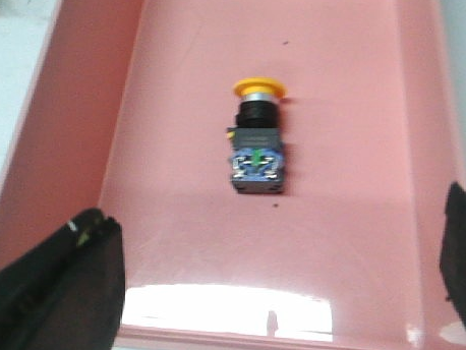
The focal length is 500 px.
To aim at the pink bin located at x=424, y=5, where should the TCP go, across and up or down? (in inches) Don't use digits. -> four inches right and one inch up
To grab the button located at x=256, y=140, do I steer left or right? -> left
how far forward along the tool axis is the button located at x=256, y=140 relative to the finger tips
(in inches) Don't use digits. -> eight inches
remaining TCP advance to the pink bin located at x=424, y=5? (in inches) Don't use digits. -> nine inches
